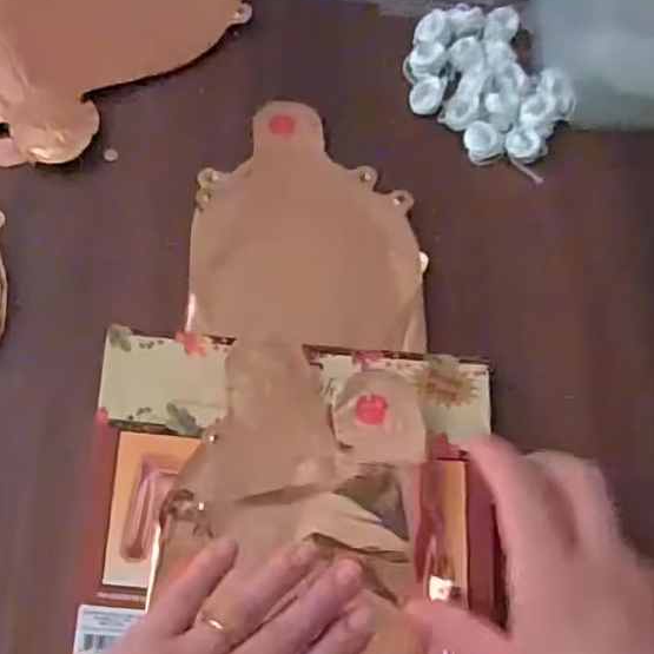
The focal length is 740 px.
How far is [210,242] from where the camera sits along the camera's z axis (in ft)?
1.325

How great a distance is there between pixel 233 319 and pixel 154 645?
0.166 m

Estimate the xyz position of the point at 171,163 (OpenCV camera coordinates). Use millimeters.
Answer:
(-90, -91, 424)

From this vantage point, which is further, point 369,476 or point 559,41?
point 559,41

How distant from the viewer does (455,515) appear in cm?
36.2

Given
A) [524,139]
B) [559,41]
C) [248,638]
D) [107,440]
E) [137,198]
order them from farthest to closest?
[559,41], [524,139], [137,198], [107,440], [248,638]

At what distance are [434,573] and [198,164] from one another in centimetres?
25.3

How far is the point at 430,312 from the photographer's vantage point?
0.408 m

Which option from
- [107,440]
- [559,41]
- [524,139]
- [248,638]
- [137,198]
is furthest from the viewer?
[559,41]

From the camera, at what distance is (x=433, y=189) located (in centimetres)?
44.6

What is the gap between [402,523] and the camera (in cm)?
35.0

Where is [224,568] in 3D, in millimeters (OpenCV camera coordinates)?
(-46, 110, 320)

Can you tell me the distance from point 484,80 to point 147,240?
0.220 metres

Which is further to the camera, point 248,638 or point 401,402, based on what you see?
point 401,402

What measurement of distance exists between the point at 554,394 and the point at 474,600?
0.374 feet

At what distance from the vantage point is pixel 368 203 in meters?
0.428

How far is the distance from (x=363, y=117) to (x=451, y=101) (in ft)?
0.168

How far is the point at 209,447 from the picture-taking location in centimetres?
34.8

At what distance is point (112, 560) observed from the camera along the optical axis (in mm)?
317

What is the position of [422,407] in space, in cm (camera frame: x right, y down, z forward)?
(4.5, 4.2, 37.9)

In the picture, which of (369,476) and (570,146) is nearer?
(369,476)

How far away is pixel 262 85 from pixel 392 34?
3.49 inches

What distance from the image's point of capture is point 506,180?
462 millimetres
